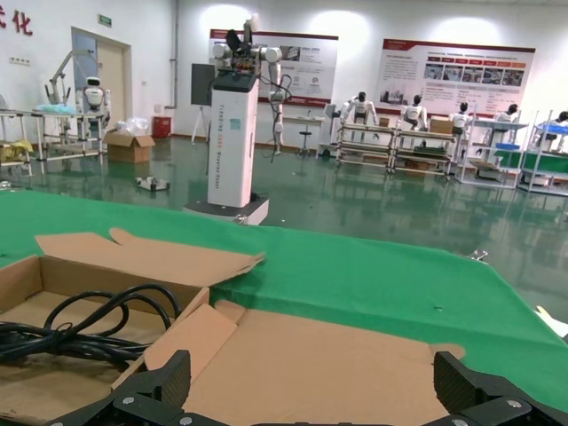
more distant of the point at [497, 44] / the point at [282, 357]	point at [497, 44]
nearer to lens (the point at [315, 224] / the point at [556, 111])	point at [315, 224]
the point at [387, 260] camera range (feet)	2.2
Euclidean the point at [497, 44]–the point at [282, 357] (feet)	23.9
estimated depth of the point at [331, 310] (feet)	1.6
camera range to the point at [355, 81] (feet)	21.4
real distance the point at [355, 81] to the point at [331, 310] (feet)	22.0
